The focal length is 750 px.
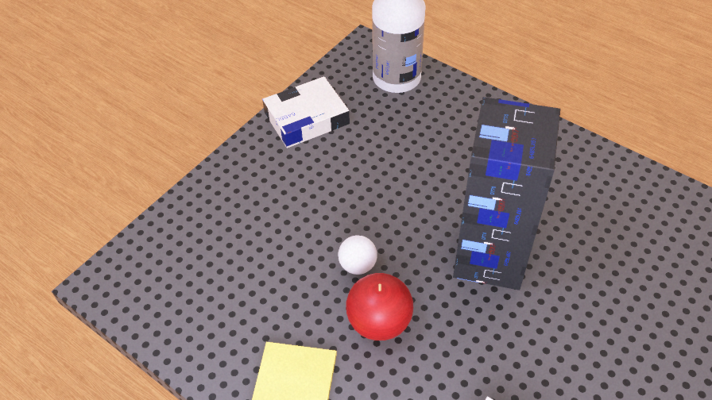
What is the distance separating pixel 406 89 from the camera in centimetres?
100.6

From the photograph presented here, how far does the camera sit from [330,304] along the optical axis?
31.75 inches

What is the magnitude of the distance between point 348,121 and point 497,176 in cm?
33.1

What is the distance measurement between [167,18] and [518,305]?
1609 mm

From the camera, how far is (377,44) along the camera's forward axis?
3.155ft

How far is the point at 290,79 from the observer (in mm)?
1936

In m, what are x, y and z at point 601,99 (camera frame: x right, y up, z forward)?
(0.615, 0.251, 1.867)

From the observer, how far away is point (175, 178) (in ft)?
5.693

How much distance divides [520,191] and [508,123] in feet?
0.210

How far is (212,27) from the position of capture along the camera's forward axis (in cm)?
207.6

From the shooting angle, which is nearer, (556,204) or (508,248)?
(508,248)

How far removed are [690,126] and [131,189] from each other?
1.337 meters

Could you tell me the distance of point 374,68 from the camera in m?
1.001

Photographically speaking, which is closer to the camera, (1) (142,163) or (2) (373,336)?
(2) (373,336)

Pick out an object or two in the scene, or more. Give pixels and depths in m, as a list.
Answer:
- box (505,190): 0.690 m
- ball (357,255): 0.798 m

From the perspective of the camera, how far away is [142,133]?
71.95 inches

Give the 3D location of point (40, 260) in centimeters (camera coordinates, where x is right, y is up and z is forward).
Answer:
(-67.7, -13.0, 160.1)

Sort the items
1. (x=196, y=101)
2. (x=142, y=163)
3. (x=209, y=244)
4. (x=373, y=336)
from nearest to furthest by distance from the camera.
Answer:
(x=373, y=336)
(x=209, y=244)
(x=142, y=163)
(x=196, y=101)
